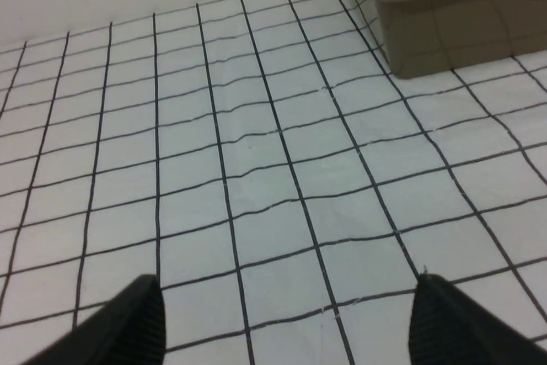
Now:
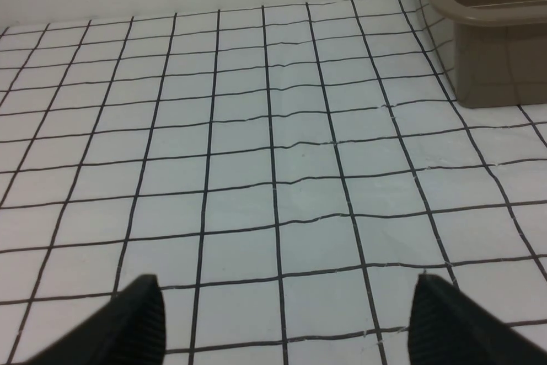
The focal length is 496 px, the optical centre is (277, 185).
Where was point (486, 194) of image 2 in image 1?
[427, 159]
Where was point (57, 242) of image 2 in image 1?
[14, 268]
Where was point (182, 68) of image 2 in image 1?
[122, 76]
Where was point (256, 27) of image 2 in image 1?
[193, 26]
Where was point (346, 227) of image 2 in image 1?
[296, 211]
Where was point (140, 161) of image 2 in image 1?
[90, 176]
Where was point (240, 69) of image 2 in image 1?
[181, 70]
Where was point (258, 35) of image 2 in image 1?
[195, 34]
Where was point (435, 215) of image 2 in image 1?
[380, 187]
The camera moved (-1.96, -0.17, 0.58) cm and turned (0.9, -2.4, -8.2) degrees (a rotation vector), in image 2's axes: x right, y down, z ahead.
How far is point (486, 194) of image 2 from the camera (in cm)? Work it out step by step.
Match in image 1: (427, 159)
Lens distortion: small
With the camera's turn undone = (427, 159) rotated by (-0.9, 2.4, 8.2) degrees = (452, 190)
Shift in x = 452 - 486 = -34 px
Pixels from centre = 452 - 277 = 175 px
Depth = (focal length × move right - pixels from centre × move ahead) / shift = (496 × (-1.96) - 175 × 0.58) / (-34) = (-972.16 - 101.5) / (-34) = -1073.66 / (-34) = 31.6 cm
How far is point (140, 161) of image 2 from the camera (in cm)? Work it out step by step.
Match in image 1: (90, 176)
Lens distortion: small
With the camera's turn undone = (90, 176) rotated by (-0.9, 2.4, 8.2) degrees = (116, 159)
Shift in x = 116 - 140 = -24 px
Pixels from centre = 116 - 277 = -161 px
Depth = (focal length × move right - pixels from centre × move ahead) / shift = (496 × (-1.96) - (-161) × 0.58) / (-24) = (-972.16 - (-93.38)) / (-24) = -878.78 / (-24) = 36.6 cm
